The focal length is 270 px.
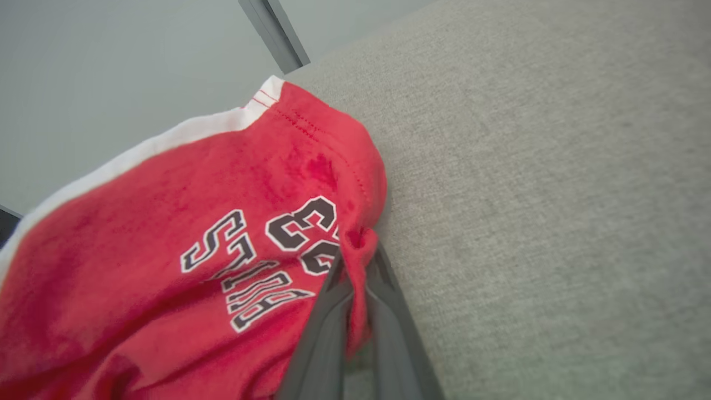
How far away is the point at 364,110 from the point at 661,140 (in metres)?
0.133

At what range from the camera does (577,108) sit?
0.366ft

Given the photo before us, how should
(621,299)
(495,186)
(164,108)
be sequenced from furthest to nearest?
1. (164,108)
2. (495,186)
3. (621,299)

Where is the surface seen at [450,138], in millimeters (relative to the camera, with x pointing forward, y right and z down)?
(127, 44, -39)

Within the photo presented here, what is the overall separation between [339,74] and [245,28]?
43.8 cm

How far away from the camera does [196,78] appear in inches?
22.64

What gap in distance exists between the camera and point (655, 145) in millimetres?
91

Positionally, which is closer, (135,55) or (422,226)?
(422,226)

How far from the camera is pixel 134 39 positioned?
50.4 cm

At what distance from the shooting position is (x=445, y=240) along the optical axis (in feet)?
0.326

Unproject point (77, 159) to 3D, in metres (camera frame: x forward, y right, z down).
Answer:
(0.682, -0.717, -0.163)

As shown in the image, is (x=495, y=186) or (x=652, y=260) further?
(x=495, y=186)

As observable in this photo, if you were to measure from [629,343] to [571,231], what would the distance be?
0.112ft

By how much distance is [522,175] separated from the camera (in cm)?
10.3

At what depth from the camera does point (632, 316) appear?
0.226 feet

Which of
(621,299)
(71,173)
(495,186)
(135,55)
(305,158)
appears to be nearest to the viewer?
(621,299)

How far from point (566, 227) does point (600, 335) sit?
0.109 feet

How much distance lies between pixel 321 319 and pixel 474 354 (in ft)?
0.150

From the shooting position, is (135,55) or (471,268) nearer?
(471,268)

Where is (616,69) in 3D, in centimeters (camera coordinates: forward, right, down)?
(11.6, 11.6, -6.8)

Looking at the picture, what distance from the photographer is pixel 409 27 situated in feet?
0.749

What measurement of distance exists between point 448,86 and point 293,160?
0.095 meters

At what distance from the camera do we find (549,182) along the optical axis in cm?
9.7
